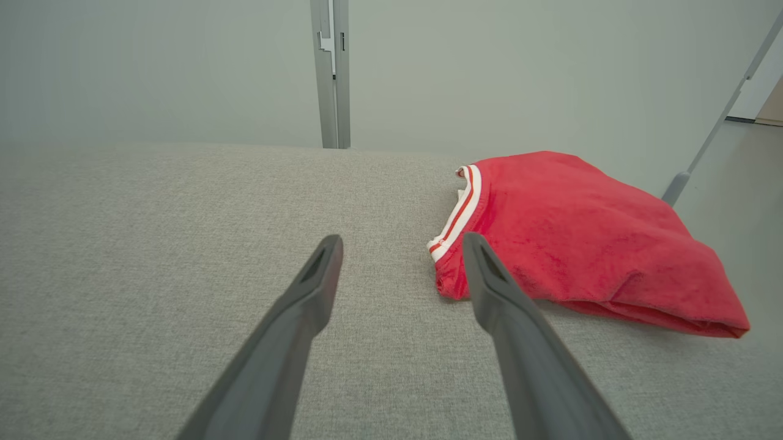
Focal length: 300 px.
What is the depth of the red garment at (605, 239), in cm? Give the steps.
Actual size ≈ 19.4 cm
Edge pixels: (449, 217), (717, 256)
Size in the image = √((717 − 449)² + (256 − 217)²) = 271 px
Distance = focal length × actual size / size in the image = 300 × 19.4 / 271 = 21.5 cm
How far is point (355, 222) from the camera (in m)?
0.30
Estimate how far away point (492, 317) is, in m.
0.08
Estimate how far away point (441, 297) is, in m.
0.23
